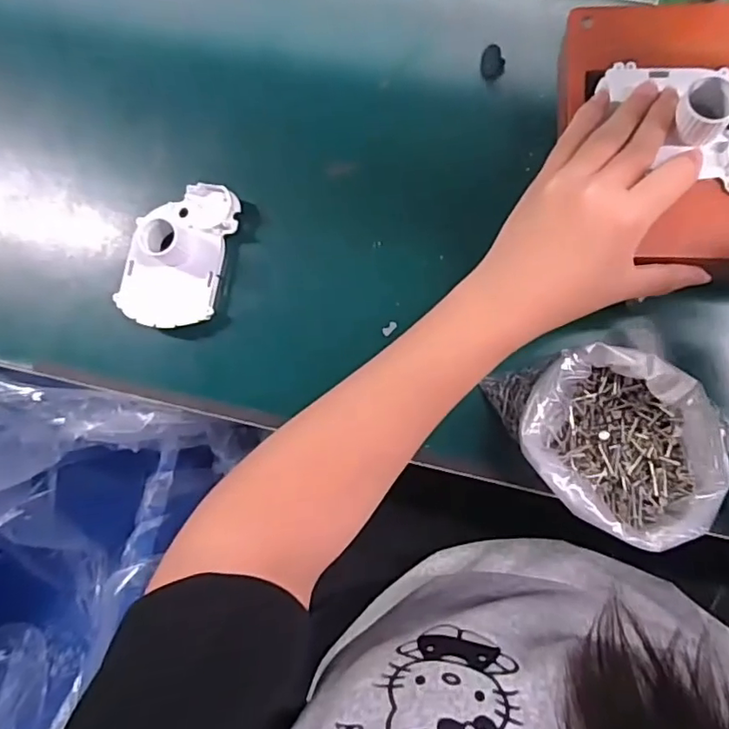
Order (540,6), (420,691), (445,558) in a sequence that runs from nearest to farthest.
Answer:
(420,691) → (540,6) → (445,558)

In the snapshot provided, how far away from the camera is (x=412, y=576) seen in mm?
472

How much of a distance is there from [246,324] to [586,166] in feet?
0.80

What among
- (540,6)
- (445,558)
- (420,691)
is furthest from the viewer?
(445,558)

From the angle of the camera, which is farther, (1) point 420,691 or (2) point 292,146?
(2) point 292,146

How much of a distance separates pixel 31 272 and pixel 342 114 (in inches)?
10.05

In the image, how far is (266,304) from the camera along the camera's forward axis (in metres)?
0.40

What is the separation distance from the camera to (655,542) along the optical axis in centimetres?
30.4

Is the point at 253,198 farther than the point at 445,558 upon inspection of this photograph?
No

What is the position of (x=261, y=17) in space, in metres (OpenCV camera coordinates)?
(-0.077, -0.267, 0.430)

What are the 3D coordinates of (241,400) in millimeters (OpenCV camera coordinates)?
(-81, 22, 397)

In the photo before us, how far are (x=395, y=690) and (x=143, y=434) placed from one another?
0.810 ft

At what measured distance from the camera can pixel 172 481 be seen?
558 mm

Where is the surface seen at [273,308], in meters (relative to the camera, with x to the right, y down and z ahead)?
(-0.062, -0.041, 0.403)

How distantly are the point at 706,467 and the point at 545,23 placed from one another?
0.31 m

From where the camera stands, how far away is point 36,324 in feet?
1.42

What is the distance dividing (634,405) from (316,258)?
230mm

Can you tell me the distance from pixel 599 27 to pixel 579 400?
0.705ft

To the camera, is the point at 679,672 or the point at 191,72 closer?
the point at 679,672

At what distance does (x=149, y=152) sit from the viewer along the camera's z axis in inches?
16.99

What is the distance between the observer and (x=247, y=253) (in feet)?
1.33

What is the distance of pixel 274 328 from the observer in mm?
403

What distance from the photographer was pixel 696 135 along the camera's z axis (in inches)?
11.23
